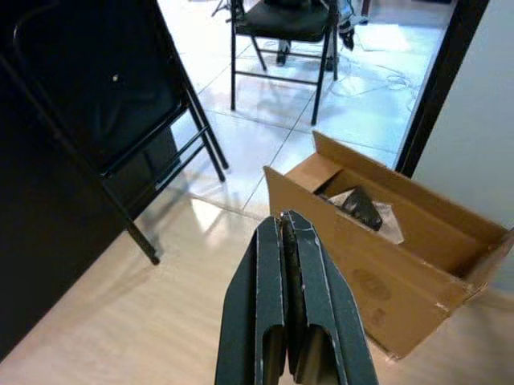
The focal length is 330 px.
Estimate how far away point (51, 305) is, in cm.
91.3
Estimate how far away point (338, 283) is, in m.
0.075
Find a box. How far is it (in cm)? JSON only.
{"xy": [407, 285], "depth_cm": 54.5}
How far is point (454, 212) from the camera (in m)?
0.587
